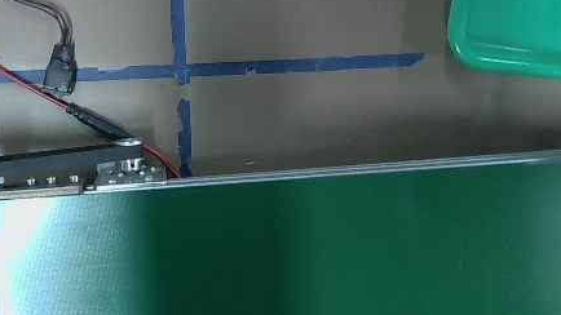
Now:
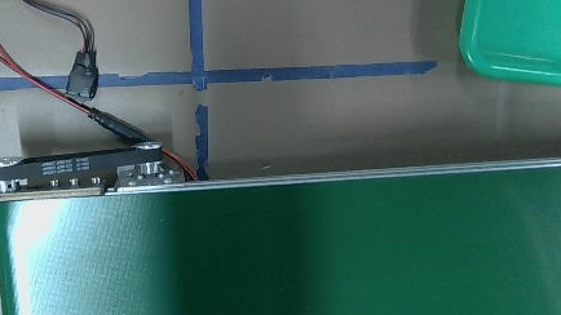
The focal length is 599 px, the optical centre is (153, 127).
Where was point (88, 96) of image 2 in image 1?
[66, 90]
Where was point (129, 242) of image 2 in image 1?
[110, 242]
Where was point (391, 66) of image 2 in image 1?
[377, 58]
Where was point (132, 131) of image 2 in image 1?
[112, 126]
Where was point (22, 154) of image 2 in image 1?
out of view
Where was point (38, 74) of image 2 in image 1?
[14, 68]
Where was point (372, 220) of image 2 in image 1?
[360, 216]
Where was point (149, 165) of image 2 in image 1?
[130, 162]
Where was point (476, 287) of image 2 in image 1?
[465, 284]
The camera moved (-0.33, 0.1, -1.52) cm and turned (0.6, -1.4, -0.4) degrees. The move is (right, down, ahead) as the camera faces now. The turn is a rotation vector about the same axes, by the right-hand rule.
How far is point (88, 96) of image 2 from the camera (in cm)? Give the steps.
In image 1: (66, 90)
Lens distortion: small
Without the rotation = (66, 90) rotated by (-0.6, 1.4, 0.4) degrees = (81, 96)
Shift in x = 81 - 88 = -7 px, too small to triangulate
Depth by eye: about 45.8 cm
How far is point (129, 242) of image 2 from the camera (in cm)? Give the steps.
In image 1: (110, 242)
Lens distortion: small
Without the rotation = (110, 242) rotated by (-0.6, 1.4, 0.4) degrees = (124, 248)
Shift in y = 248 - 242 = 6 px, too small to triangulate
Depth by eye: about 41.1 cm
